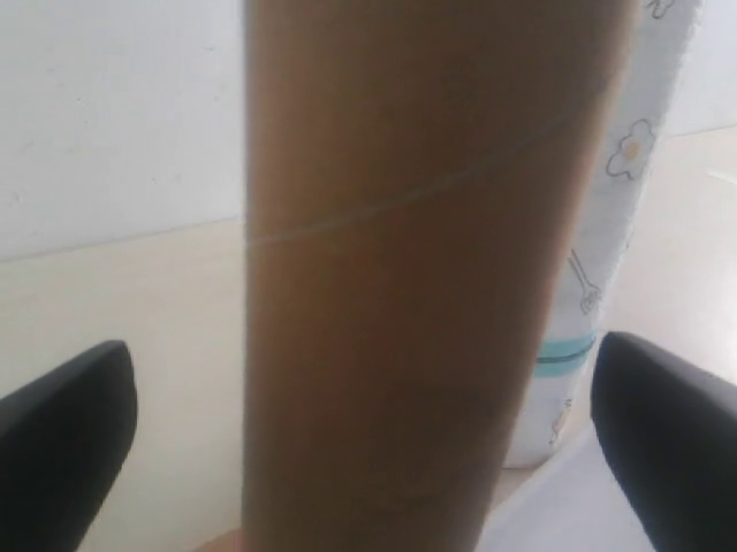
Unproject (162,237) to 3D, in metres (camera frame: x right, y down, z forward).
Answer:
(-0.170, -0.011, 0.476)

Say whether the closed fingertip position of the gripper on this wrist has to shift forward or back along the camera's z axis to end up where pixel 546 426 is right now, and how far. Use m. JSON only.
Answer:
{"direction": "forward", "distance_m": 0.168}

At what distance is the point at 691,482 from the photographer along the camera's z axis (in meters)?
0.09

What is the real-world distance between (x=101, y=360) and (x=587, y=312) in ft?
0.70

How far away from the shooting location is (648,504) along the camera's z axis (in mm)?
104

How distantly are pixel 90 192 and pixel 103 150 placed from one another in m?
0.04

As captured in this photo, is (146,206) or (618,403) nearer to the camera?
(618,403)

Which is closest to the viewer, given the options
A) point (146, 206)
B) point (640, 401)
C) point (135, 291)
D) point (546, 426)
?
point (640, 401)

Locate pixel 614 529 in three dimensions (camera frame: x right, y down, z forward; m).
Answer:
(0.116, 0.131, 0.269)

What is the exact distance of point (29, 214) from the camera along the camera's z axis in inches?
16.24

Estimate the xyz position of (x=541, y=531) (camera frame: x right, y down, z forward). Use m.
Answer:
(0.081, 0.130, 0.264)

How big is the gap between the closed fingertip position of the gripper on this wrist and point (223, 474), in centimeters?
18.6

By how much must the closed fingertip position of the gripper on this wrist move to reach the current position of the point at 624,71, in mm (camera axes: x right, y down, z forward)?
(84, -92, 71)

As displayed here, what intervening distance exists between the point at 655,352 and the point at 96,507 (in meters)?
0.11

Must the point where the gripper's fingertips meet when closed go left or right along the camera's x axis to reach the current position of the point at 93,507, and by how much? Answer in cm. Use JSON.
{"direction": "left", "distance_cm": 5.1}

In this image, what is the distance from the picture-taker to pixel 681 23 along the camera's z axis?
202 millimetres

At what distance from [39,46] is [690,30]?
0.37m

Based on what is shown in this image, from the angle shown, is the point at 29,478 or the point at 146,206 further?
the point at 146,206

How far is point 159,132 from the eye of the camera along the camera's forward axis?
44.2 cm

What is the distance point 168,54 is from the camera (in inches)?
16.56

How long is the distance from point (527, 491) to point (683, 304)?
286 mm

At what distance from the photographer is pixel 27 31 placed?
362 mm

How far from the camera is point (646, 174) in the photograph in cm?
23.6

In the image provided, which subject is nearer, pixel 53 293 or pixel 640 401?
pixel 640 401

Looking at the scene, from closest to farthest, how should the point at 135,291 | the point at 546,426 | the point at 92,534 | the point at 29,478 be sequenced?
the point at 29,478 → the point at 92,534 → the point at 546,426 → the point at 135,291

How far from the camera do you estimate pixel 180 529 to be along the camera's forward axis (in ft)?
0.81

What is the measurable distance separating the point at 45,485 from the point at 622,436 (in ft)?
0.34
